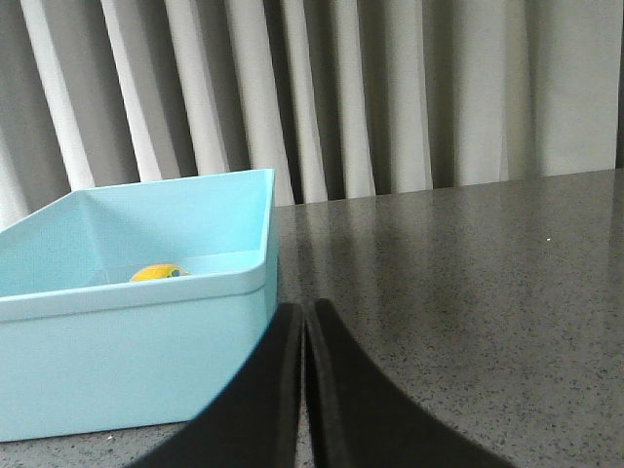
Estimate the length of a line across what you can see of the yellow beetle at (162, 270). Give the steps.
Real size ~ 4.2 cm
Edges: (135, 273), (182, 269)
Apparent size = sqrt((182 - 135)**2 + (273 - 269)**2) = 47 px
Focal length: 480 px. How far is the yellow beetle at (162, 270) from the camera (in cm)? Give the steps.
Distance from the camera = focal length * real size / apparent size = 480 * 4.2 / 47 = 42.9 cm
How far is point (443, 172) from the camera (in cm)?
79.2
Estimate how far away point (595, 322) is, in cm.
36.0
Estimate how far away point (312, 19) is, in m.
0.704
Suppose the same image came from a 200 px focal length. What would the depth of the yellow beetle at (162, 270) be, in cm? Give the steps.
Distance from the camera = focal length * real size / apparent size = 200 * 4.2 / 47 = 17.9 cm
